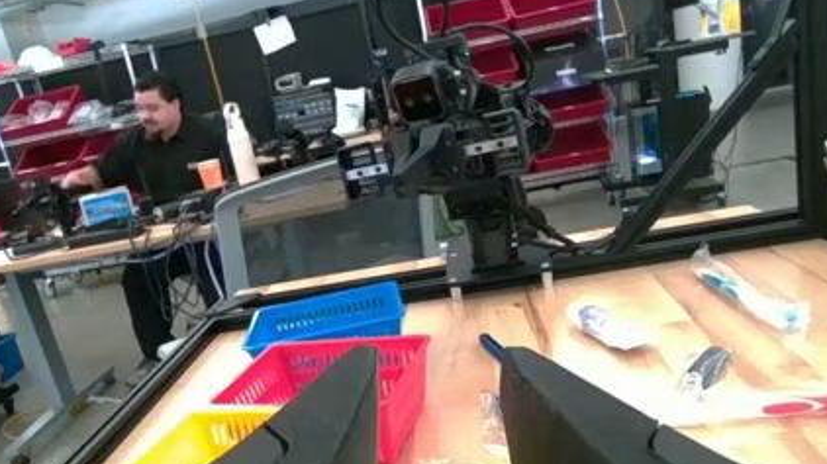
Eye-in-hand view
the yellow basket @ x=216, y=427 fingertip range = 39.3 centimeters
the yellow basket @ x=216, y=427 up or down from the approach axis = down
